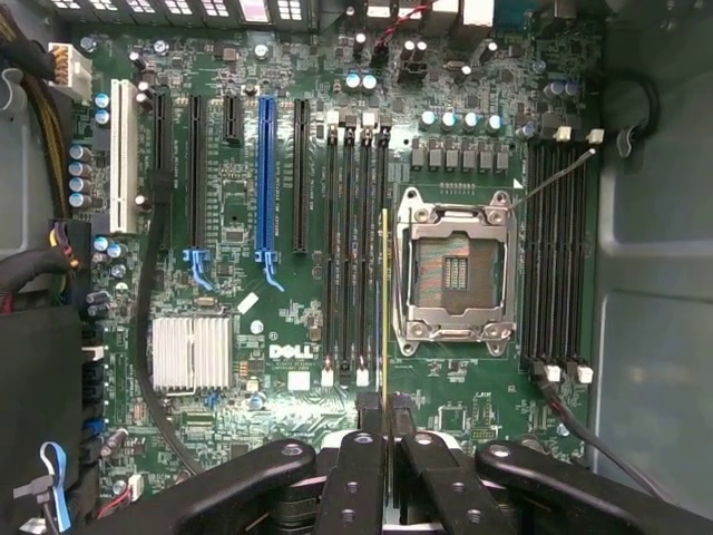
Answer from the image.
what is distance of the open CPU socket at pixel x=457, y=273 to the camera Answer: Its depth is about 0.271 m.
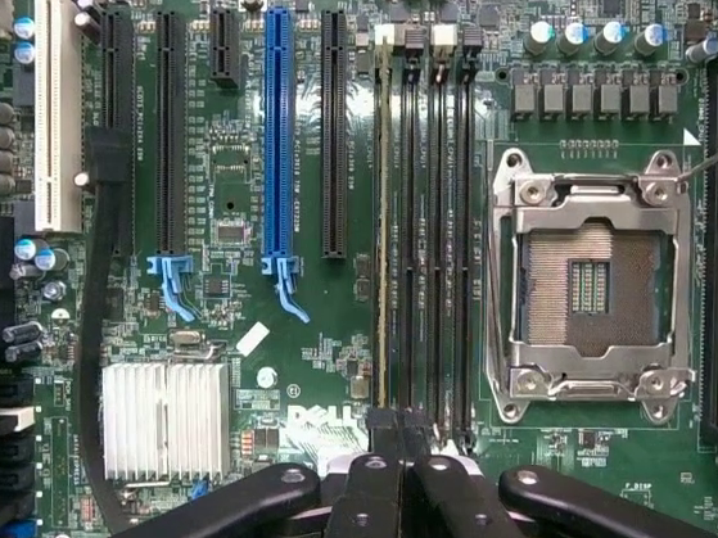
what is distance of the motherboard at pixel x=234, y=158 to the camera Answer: Its depth is about 0.193 m.
